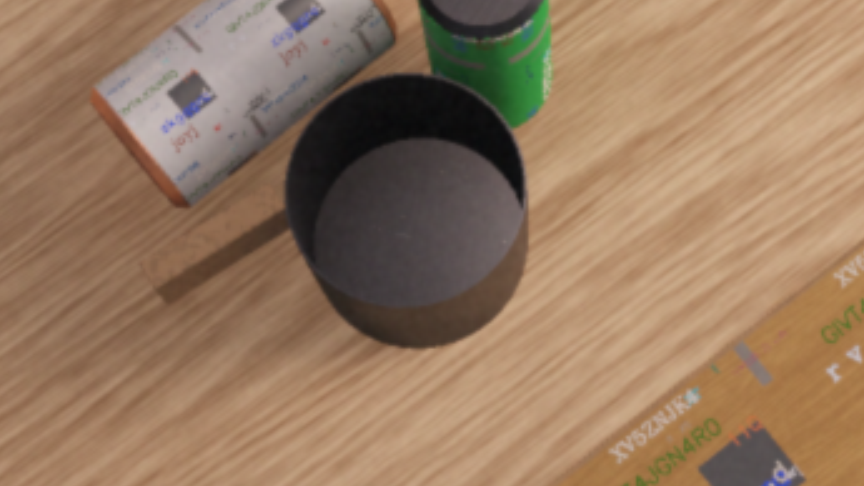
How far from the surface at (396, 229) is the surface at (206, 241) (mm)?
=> ~84 mm
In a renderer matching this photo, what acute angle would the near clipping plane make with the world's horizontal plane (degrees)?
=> ~14°
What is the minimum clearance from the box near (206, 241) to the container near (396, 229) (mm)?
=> ~8 mm
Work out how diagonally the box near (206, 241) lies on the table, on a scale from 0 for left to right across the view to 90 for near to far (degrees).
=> ~32°
